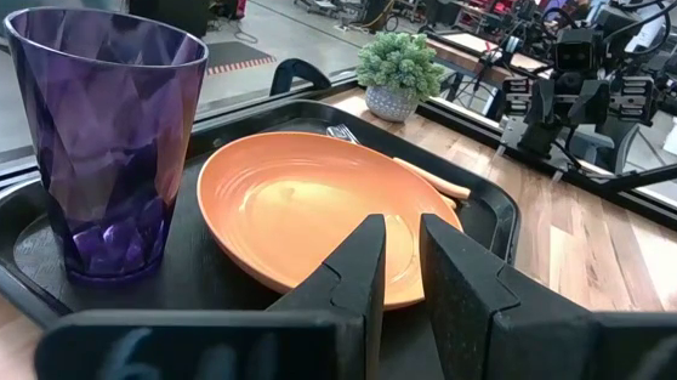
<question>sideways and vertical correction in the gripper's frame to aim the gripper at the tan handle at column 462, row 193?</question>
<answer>11 centimetres to the right, 15 centimetres down</answer>
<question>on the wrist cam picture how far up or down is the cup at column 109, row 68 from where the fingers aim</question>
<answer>4 centimetres up</answer>
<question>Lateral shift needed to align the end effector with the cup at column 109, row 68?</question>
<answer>14 centimetres to the left</answer>
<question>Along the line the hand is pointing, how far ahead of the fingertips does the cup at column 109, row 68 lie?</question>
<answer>9 centimetres</answer>
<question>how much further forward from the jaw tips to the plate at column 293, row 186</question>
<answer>28 centimetres</answer>
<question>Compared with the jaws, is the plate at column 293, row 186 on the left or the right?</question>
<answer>left</answer>
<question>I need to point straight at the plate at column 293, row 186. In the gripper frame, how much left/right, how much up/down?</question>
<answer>9 centimetres to the left, 11 centimetres down</answer>
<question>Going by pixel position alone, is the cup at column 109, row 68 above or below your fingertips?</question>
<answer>above</answer>
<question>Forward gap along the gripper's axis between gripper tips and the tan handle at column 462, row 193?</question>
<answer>36 centimetres</answer>
